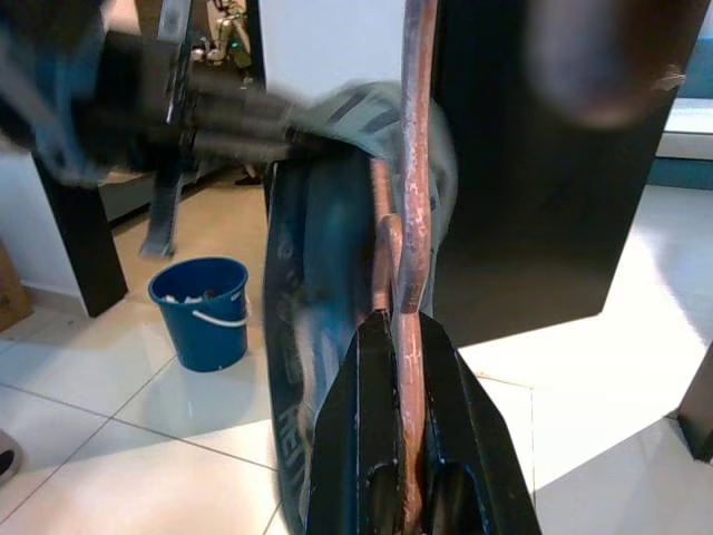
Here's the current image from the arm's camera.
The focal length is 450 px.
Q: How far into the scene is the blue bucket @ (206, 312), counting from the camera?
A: 1179 mm
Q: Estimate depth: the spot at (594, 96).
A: 1043 mm
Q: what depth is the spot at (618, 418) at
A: 1104 mm
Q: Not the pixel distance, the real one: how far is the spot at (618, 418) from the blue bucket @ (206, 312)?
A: 1076 mm
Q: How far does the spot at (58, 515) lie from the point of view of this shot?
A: 955 mm
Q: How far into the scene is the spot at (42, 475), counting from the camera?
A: 1031 mm
